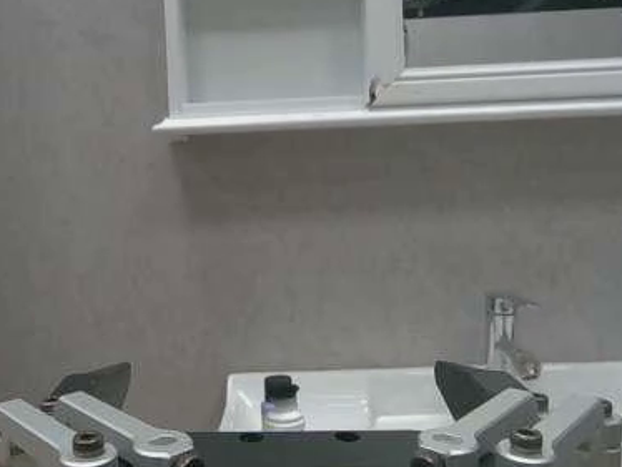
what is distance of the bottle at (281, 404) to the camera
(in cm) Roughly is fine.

About 63 cm

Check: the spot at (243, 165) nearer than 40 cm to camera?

No

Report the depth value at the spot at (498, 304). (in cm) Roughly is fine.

About 89 cm

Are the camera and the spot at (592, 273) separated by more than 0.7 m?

Yes

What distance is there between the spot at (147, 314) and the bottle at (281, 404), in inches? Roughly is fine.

About 15 in

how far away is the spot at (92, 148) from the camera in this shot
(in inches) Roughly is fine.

About 36 in

